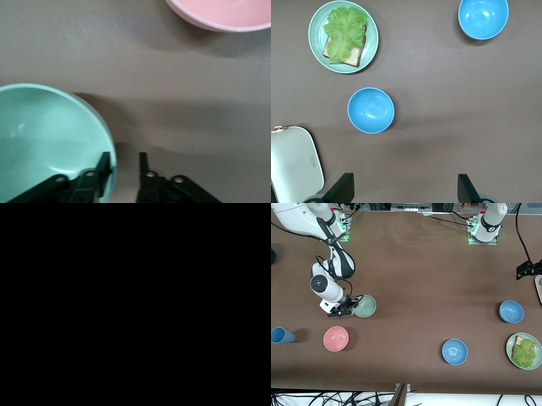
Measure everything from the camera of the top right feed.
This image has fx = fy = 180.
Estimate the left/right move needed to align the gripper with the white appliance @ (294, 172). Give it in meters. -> 0.317 to the left
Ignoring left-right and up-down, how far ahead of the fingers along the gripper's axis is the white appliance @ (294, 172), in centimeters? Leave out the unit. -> 28.5
